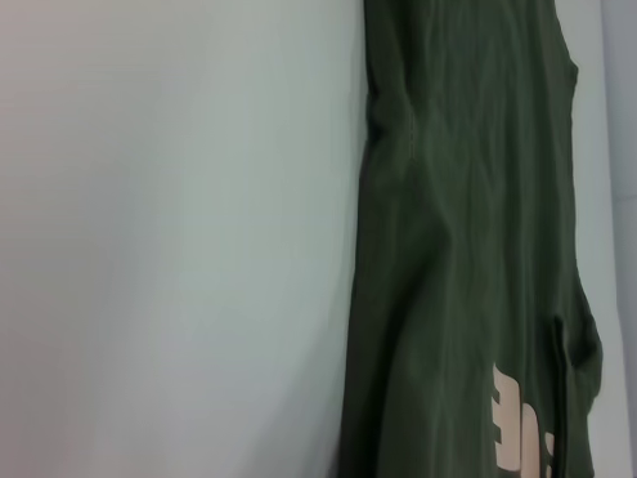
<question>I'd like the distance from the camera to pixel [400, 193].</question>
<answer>29.6 centimeters</answer>
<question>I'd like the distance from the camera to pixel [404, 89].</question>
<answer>31.0 centimeters</answer>
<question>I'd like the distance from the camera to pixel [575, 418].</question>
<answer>55.3 centimeters</answer>
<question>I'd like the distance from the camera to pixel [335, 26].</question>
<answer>28.9 centimeters</answer>
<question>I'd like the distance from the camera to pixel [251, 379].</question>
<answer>20.9 centimeters</answer>
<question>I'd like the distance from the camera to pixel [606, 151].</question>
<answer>109.4 centimeters</answer>
